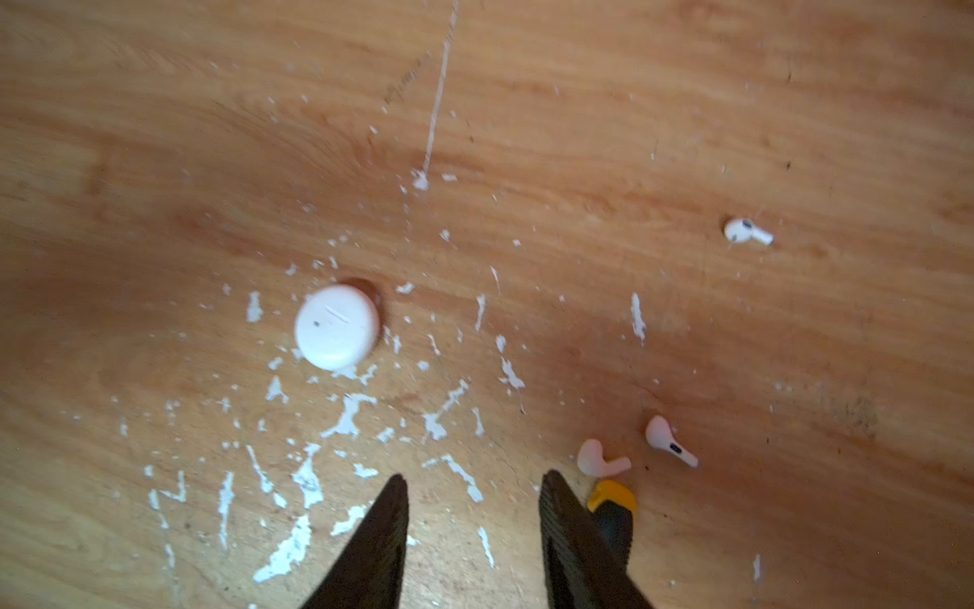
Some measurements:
1. Panning a tight window horizontally from the round white puck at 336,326 toward the small white earbud at 742,231: is that a pan to the right or left?
right
2. Where, left or right, would the round white puck be in a top-bottom flipped copy of the picture?
left
3. Turn the image a quarter turn anticlockwise: which of the small white earbud at 742,231 or the round white puck is then nearer the right-hand edge?
the round white puck
4. Scanning the photo from top to bottom, do you reach the round white puck after the small white earbud at 742,231?
yes
5. Swiping the small white earbud at 742,231 toward the gripper: left or right, from the camera's view?
left
